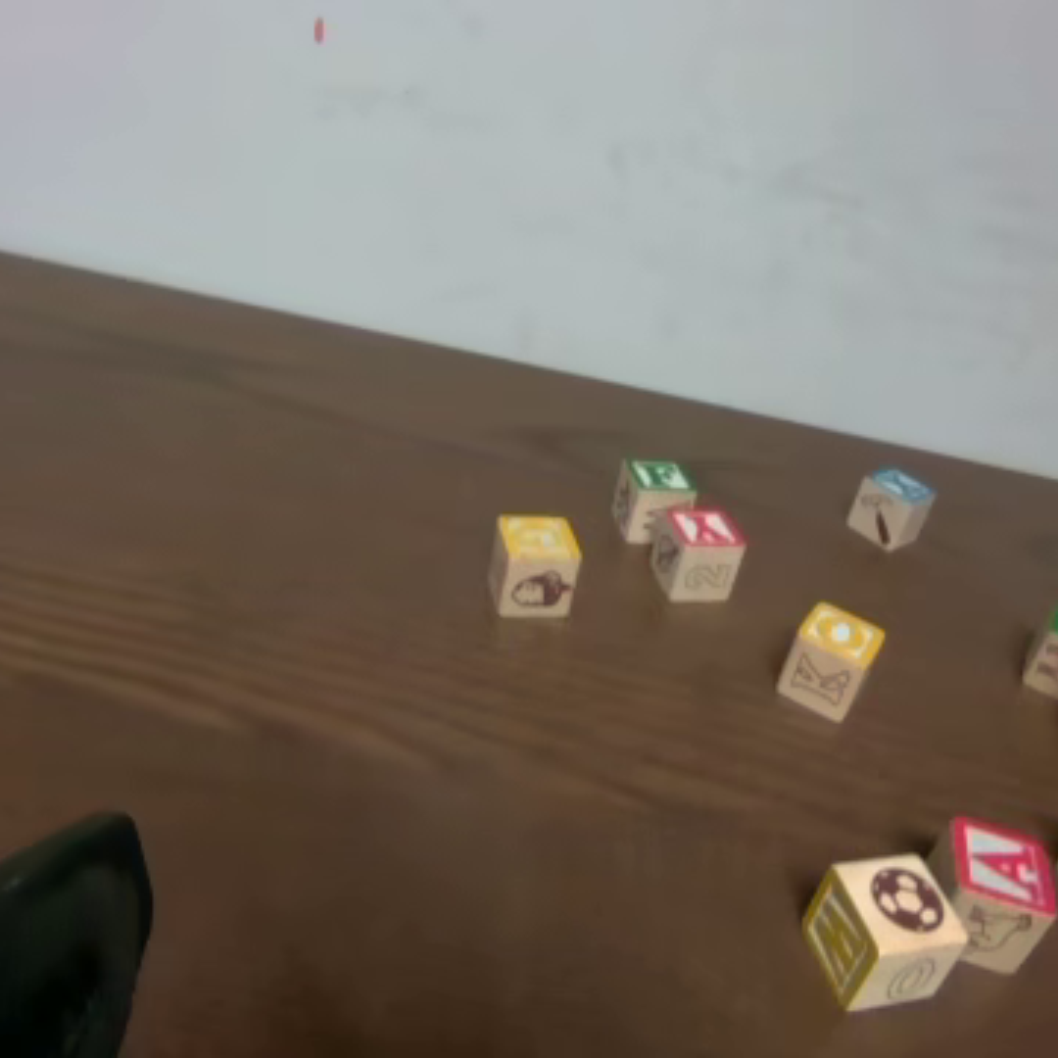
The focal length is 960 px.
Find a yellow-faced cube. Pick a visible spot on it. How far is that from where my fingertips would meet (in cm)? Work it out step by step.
Where the fingertips would meet: at (594, 868), depth ≈ 9.5 cm
Yellow-faced cube: at (841, 642), depth ≈ 37.1 cm
Ahead = object depth - fingertip depth = 37.1 - 9.5 = 27.6 cm
Right of the fingertips ≈ 9.3 cm
Down from the fingertips ≈ 1.0 cm
Distance = sqrt(ahead^2 + right^2 + down^2) = sqrt(27.6^2 + 9.3^2 + 1.0^2) = 29.1 cm
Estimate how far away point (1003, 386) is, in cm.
60.3
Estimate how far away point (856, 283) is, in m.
0.574
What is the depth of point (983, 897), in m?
0.278
